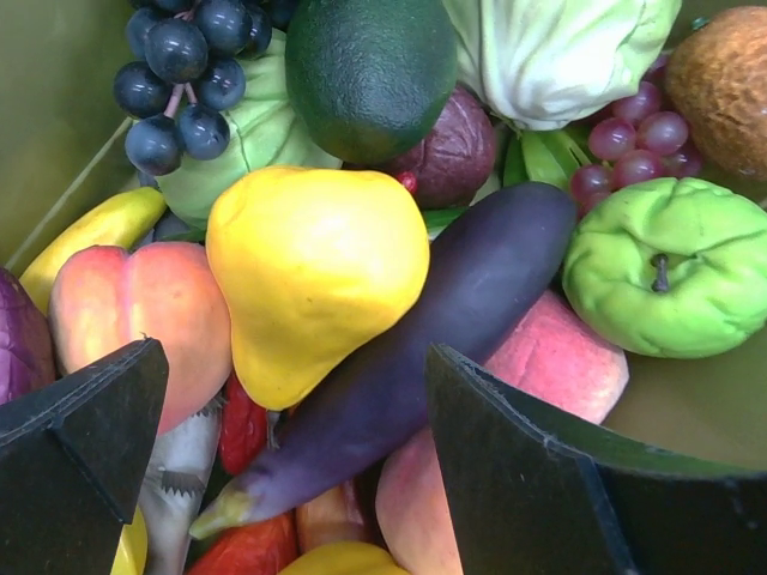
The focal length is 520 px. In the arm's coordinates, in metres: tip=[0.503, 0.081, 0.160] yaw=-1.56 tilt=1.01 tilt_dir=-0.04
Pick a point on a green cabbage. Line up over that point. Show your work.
Green cabbage: pixel (557, 56)
Where the gripper would land: (291, 351)
Gap right in the image ≈ 0.100 m
Gap up in the image ≈ 0.110 m
Image right, in the arm's axes = (cos(yaw), sin(yaw)) = (cos(-1.56), sin(-1.56)) = (0.011, -1.000)
Image up, in the arm's axes = (-sin(yaw), cos(yaw)) = (1.000, 0.011)
Move = gap right × image right + gap up × image up = 0.100 × (0.011, -1.000) + 0.110 × (1.000, 0.011) = (0.111, -0.099) m
Goal = tip + move = (0.503, 0.081) + (0.111, -0.099) = (0.614, -0.018) m
Length of the move = √(0.111² + (-0.099)²) = 0.149 m
Already lined up (within 0.02 m)? 0.149 ≥ 0.02, so no
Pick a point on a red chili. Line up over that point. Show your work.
Red chili: pixel (243, 416)
Where the gripper would land: (291, 351)
Gap right in the image ≈ -0.019 m
Gap up in the image ≈ -0.029 m
Image right, in the arm's axes = (cos(yaw), sin(yaw)) = (cos(-1.56), sin(-1.56)) = (0.011, -1.000)
Image up, in the arm's axes = (-sin(yaw), cos(yaw)) = (1.000, 0.011)
Move = gap right × image right + gap up × image up = -0.019 × (0.011, -1.000) + (-0.029) × (1.000, 0.011) = (-0.029, 0.019) m
Goal = tip + move = (0.503, 0.081) + (-0.029, 0.019) = (0.474, 0.100) m
Length of the move = √((-0.029)² + 0.019²) = 0.035 m
Already lined up (within 0.02 m)? 0.035 ≥ 0.02, so no
